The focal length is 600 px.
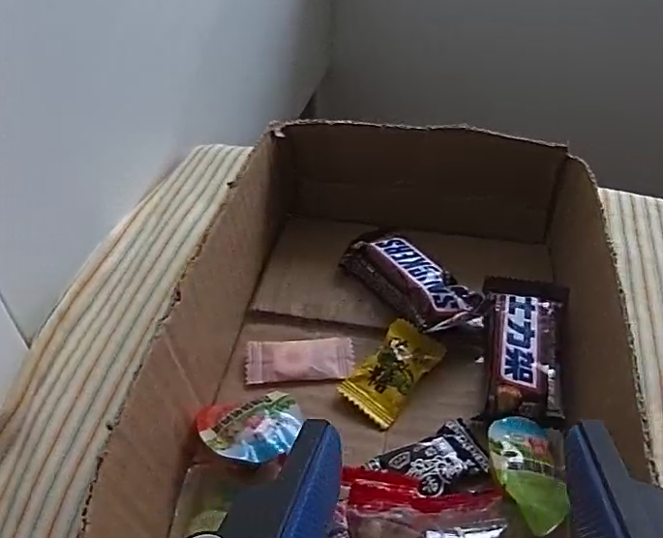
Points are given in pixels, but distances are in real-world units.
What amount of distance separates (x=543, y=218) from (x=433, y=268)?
8.3 cm

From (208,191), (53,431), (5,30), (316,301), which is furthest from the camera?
(208,191)

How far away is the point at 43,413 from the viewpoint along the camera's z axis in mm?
248

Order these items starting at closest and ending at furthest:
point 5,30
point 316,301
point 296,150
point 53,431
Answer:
point 5,30 → point 53,431 → point 316,301 → point 296,150

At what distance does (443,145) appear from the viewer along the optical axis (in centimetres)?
30.4

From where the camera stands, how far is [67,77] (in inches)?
10.64

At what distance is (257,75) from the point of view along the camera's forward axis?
0.535m

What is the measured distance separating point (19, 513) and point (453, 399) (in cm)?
19.8

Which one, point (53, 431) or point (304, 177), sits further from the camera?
point (304, 177)

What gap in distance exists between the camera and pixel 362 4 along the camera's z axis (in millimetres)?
723

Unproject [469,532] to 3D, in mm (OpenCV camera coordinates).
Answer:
(40, 82, 169)

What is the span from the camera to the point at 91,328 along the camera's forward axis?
287mm

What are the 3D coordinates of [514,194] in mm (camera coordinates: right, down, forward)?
(98, -41, 311)

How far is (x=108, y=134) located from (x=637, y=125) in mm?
694

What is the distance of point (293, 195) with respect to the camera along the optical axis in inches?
13.27

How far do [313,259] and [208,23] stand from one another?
0.221m

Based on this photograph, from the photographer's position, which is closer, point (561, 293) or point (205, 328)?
point (205, 328)

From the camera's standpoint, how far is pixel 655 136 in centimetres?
73.1

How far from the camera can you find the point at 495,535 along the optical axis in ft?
0.554

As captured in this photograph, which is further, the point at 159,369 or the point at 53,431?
the point at 53,431

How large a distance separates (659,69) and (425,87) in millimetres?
320

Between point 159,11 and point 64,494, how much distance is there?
0.279 meters

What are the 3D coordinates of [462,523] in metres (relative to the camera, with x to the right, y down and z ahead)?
(0.039, 0.081, 0.174)
